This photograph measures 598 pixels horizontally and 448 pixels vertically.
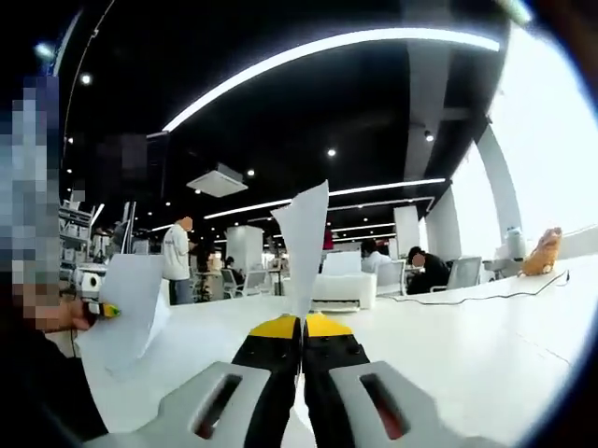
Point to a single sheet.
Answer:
(304, 247)

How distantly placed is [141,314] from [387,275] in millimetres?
2091

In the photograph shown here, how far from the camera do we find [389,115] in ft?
7.501

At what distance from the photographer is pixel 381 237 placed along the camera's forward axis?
5.384m

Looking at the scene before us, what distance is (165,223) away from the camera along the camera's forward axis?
5099 mm

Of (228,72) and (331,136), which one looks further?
(331,136)

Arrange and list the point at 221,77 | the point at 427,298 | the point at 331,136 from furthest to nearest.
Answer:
the point at 331,136 > the point at 221,77 > the point at 427,298

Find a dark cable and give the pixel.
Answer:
(520, 293)

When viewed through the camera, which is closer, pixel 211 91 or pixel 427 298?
pixel 427 298

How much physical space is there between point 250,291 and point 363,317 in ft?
8.660

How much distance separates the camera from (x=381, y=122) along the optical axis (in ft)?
8.056

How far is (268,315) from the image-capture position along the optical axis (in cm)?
71.5

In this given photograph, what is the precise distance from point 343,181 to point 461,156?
263.5 cm

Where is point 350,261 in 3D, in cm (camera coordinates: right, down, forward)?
(28.9, 19.6, 107.1)

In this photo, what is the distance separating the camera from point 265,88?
1.955 metres

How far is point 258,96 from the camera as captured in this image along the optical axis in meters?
2.073

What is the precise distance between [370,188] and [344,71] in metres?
2.636

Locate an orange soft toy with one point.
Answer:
(542, 252)

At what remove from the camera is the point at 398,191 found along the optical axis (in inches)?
181.12

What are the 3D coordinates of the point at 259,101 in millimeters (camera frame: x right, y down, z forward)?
(-522, -1638, 2145)

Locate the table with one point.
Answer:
(467,355)

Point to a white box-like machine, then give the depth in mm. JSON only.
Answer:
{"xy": [341, 289], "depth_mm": 810}
